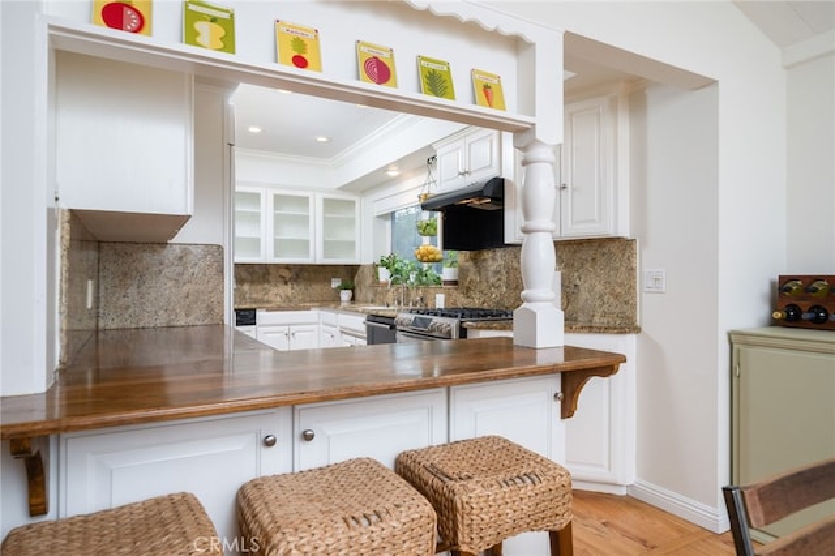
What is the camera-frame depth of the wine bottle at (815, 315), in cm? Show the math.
Edge pixels: (801, 315), (830, 315)
Physical size across the view ~ 13.2 cm
Apparent size = 830 - 801 = 29 px
Focal length ~ 480 px
Depth = focal length * physical size / apparent size = 480 * 13.2 / 29 = 218.5 cm
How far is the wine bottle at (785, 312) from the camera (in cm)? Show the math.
Edge pixels: (771, 313), (803, 313)
Physical size across the view ~ 15.4 cm
Apparent size = 803 - 771 = 32 px
Depth = focal length * physical size / apparent size = 480 * 15.4 / 32 = 231.0 cm
